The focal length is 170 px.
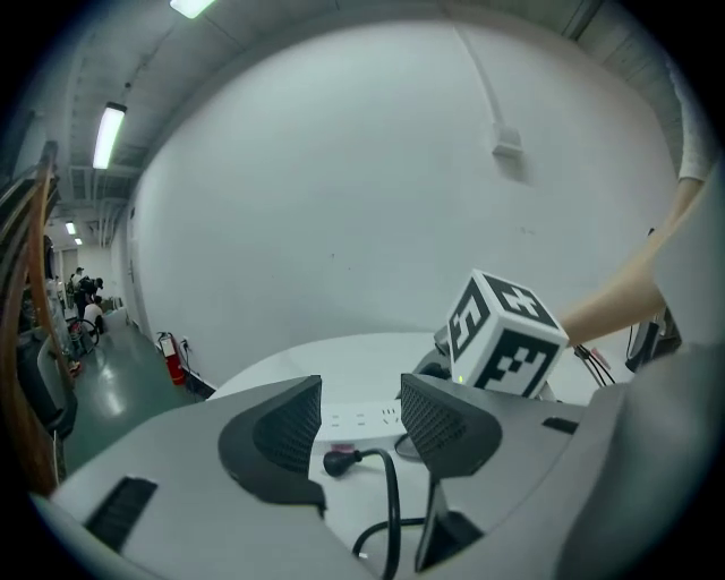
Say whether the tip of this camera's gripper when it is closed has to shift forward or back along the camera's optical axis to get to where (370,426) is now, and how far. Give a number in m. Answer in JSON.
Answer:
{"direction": "forward", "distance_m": 0.053}

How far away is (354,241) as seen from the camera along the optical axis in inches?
19.42

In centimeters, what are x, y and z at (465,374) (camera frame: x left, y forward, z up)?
(-6.5, 9.4, -5.4)

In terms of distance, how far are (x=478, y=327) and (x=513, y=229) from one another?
1.635 feet

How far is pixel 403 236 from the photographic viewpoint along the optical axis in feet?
1.50

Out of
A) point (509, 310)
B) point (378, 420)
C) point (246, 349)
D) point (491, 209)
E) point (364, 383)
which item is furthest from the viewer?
point (246, 349)

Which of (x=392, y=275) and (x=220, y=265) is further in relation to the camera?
(x=220, y=265)

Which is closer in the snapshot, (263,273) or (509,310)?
(509,310)

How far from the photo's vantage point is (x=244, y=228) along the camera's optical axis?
0.58 meters

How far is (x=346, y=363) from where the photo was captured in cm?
35.3

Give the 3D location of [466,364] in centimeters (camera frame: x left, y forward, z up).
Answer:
(-6.7, 9.7, -4.8)

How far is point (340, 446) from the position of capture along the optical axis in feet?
0.48

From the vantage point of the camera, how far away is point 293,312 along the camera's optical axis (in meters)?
0.59

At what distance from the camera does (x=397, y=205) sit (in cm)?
44.5

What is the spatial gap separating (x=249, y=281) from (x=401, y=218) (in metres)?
0.62

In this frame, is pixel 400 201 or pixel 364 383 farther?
pixel 400 201

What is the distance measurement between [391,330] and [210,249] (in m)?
0.90

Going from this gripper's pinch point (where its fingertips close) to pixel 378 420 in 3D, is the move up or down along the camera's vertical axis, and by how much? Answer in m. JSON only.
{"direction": "down", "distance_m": 0.099}

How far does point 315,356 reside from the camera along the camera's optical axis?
0.37 metres

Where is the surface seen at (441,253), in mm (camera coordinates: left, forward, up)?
(-215, 444, 104)

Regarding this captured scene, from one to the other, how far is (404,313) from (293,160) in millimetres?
633

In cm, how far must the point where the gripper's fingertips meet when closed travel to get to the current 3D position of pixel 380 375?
24.4

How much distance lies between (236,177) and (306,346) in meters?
0.75

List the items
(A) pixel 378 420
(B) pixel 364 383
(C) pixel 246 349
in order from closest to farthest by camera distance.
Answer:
(A) pixel 378 420, (B) pixel 364 383, (C) pixel 246 349

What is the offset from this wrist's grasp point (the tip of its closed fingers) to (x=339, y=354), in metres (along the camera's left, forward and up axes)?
(0.064, 0.269, -0.094)

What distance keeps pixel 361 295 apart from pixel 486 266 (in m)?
0.38

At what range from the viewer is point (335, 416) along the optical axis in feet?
0.57
